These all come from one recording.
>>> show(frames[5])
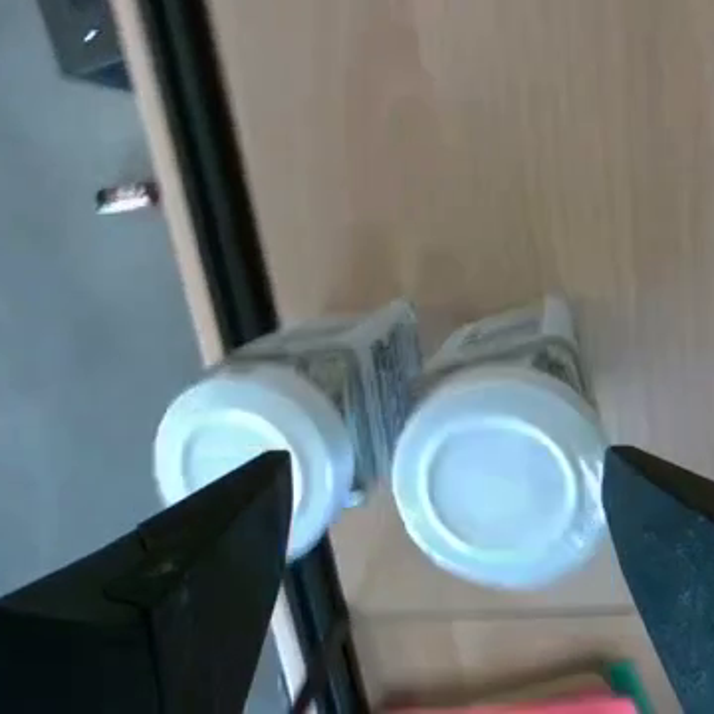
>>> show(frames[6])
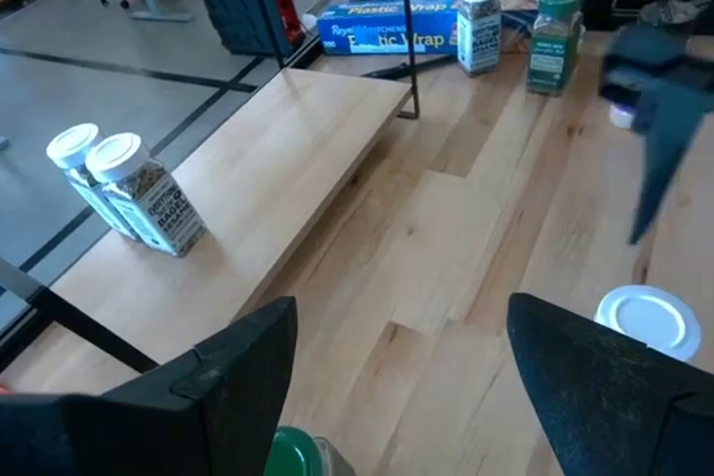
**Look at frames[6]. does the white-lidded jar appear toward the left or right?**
Left

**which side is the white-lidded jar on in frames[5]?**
Right

